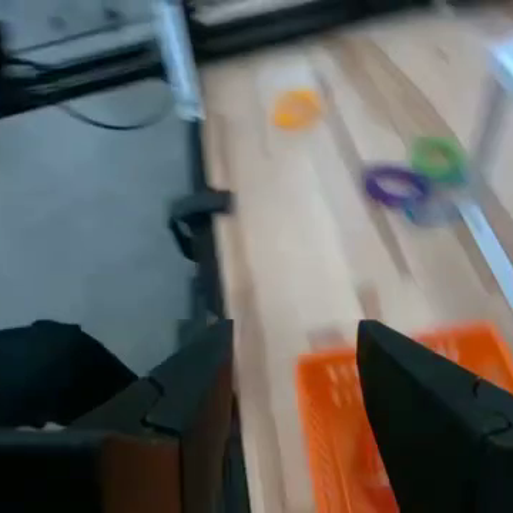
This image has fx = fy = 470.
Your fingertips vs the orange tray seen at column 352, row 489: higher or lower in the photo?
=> higher
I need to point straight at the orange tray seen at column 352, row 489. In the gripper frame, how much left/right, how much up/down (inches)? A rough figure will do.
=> 2 in to the right, then 6 in down
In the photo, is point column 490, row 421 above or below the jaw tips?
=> below
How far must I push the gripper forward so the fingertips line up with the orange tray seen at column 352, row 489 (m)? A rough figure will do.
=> around 0.11 m
